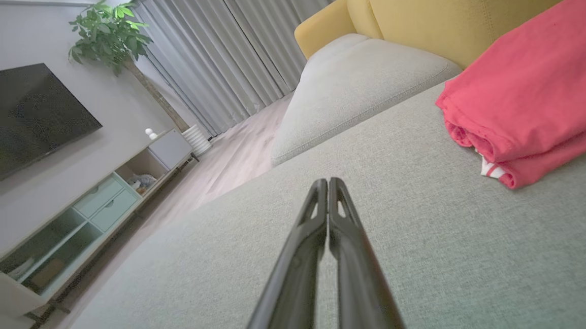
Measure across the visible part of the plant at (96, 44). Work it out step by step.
Physical span ~ 73.3 cm
Endpoints: (74, 61), (132, 20)
Span in the image = sqrt((132 - 74)**2 + (61 - 20)**2) = 71 px
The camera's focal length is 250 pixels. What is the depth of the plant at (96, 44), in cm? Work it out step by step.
Depth = focal length * physical span / span in the image = 250 * 73.3 / 71 = 258.1 cm
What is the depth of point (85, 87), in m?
2.450
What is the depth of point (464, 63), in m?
0.594
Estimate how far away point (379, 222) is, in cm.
22.5
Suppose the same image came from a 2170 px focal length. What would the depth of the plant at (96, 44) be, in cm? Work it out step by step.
Depth = focal length * physical span / span in the image = 2170 * 73.3 / 71 = 2240.3 cm
